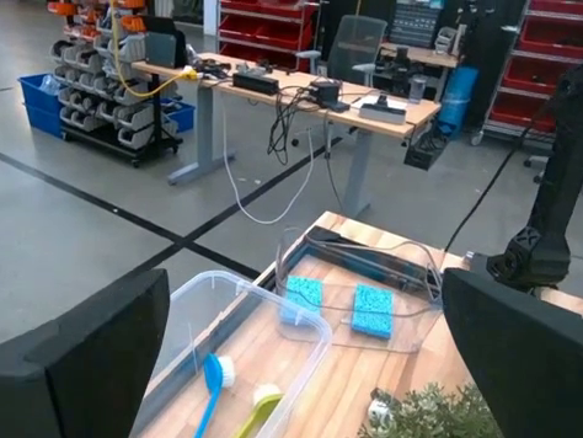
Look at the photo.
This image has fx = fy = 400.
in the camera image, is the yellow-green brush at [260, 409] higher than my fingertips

No.

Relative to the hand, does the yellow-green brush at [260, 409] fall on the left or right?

Left.

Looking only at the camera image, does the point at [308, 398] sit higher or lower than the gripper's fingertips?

Lower.

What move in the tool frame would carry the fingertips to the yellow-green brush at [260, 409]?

2.8cm to the left / 32.8cm down / 28.2cm forward.

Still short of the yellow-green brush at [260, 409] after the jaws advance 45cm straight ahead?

No.

